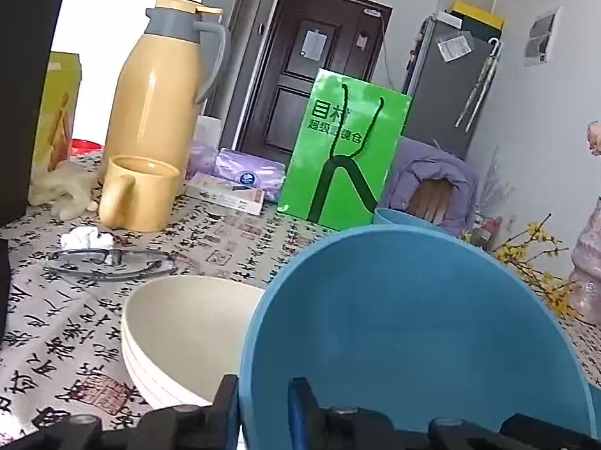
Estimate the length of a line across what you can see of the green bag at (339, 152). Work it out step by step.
True span: about 17.5 cm
Opposite edges: (297, 138), (388, 168)
Apparent span = sqrt((388 - 297)^2 + (168 - 138)^2) = 96 px
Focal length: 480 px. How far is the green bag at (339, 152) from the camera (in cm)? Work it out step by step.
Distance = focal length * true span / apparent span = 480 * 17.5 / 96 = 87.5 cm
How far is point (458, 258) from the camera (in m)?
0.204
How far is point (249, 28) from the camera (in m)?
4.257
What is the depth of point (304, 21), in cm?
477.2
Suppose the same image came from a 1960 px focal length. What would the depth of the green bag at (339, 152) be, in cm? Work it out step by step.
Distance = focal length * true span / apparent span = 1960 * 17.5 / 96 = 357.3 cm
